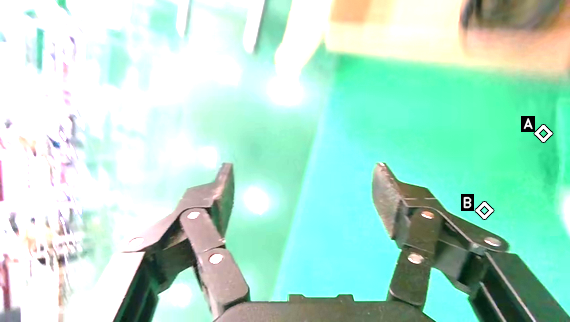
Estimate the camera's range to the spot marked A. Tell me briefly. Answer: About 8 in from the camera.
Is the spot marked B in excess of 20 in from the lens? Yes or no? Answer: no
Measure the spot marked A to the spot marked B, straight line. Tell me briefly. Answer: My estimate is 3 in.
